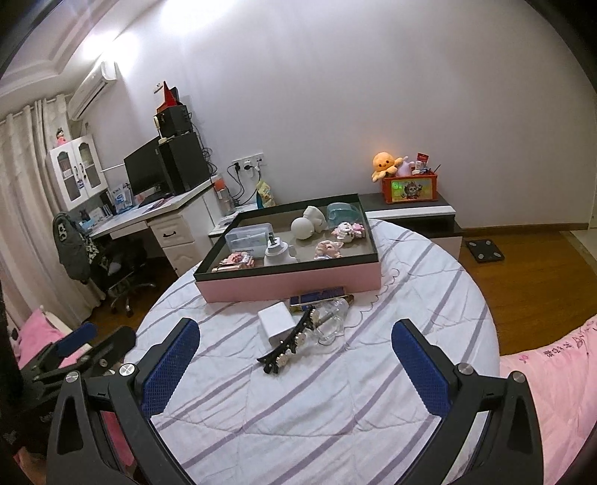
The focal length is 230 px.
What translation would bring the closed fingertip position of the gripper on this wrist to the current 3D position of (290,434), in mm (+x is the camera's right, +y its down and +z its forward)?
(-5, 129, 37)

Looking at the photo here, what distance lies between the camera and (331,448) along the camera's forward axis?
14.6 centimetres

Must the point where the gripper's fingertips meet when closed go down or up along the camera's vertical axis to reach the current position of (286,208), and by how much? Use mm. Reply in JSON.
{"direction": "up", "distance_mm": 142}

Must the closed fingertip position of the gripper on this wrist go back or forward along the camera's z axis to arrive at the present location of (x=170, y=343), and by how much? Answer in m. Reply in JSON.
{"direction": "back", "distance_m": 0.047}

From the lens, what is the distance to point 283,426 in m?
0.17

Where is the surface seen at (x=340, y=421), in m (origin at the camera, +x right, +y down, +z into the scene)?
(0.042, 0.152, 0.168)

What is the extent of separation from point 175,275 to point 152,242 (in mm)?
523

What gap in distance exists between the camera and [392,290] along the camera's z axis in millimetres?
291

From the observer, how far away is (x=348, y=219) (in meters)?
0.43

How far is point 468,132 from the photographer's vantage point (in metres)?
1.01

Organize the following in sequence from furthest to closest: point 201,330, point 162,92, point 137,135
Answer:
point 137,135
point 162,92
point 201,330

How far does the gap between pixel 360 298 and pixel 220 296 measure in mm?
215

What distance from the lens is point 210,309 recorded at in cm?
35.0

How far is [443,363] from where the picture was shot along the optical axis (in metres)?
0.07

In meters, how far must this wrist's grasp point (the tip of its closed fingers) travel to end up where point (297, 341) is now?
0.12

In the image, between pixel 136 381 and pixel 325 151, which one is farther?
pixel 325 151

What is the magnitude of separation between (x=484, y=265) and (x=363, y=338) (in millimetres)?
1459

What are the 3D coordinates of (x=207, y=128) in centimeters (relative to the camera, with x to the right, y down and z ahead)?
(-61.2, -89.9, 136.8)

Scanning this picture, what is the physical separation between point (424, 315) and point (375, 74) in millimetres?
1402

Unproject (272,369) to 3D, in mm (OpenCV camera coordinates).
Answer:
(-24, 127, 236)

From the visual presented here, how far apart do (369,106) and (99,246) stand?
2.32 meters

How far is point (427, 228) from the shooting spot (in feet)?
3.65

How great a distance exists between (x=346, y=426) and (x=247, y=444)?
0.09 m

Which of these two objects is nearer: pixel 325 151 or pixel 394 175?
pixel 394 175

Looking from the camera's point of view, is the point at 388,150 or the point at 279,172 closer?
the point at 388,150

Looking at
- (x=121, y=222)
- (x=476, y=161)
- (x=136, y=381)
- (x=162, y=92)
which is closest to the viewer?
(x=136, y=381)

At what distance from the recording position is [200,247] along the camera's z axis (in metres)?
1.33
